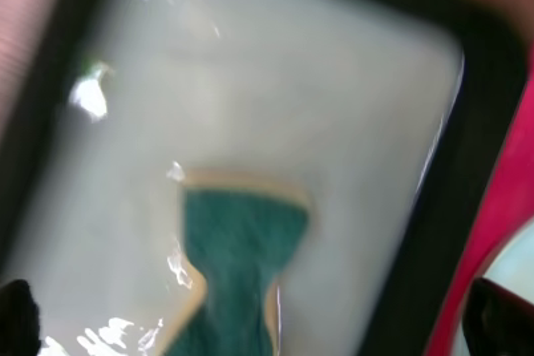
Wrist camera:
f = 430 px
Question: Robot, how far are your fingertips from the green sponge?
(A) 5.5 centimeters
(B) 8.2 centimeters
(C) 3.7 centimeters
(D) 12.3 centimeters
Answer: (B) 8.2 centimeters

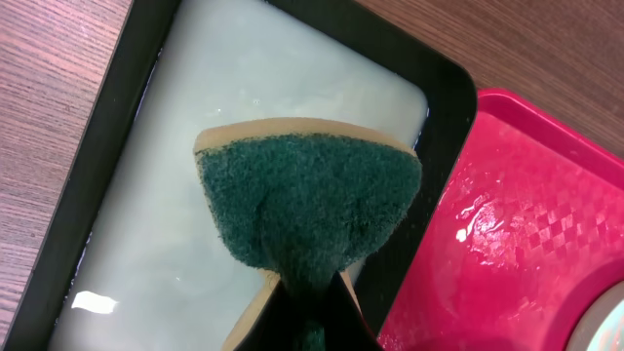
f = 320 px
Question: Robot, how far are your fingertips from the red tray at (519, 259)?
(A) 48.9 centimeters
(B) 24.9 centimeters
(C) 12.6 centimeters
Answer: (B) 24.9 centimeters

